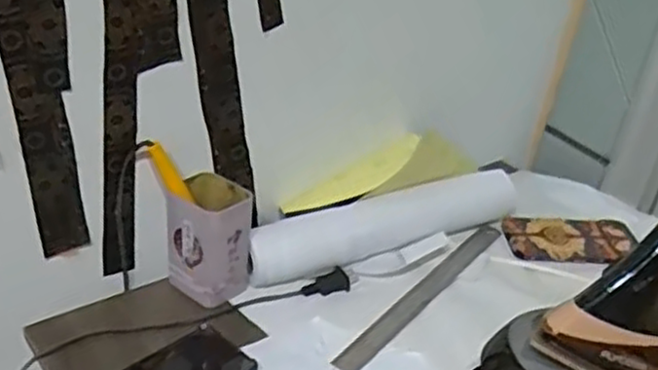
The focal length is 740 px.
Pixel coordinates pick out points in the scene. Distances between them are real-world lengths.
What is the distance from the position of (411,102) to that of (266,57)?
220 millimetres

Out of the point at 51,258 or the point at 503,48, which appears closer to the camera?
the point at 51,258

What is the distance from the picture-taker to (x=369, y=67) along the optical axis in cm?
86.3

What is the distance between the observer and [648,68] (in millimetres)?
913

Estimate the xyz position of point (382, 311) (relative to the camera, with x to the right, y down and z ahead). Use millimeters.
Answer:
(55, 131, 771)

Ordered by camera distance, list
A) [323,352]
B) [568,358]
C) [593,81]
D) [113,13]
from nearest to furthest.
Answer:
[568,358], [113,13], [323,352], [593,81]

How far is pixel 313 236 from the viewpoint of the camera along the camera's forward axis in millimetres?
815

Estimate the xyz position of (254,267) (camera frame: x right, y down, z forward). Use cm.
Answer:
(-7.8, 8.6, 77.6)

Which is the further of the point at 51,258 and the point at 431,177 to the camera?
the point at 431,177

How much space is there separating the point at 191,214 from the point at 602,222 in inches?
21.07

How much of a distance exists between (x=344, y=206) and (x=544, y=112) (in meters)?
0.411

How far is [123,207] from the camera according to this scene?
739 millimetres

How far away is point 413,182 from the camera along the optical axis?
868 millimetres

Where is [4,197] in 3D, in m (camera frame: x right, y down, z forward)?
(-0.294, 0.011, 0.666)

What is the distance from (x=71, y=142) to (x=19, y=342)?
203 mm

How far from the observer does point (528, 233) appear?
0.911 meters

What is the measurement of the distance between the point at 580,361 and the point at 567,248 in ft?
1.119

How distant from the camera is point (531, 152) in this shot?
3.723ft

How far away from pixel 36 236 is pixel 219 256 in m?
0.175

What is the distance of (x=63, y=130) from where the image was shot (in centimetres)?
67.7

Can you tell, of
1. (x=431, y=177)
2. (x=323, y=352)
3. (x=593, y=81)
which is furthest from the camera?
(x=593, y=81)

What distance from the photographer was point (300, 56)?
2.630ft
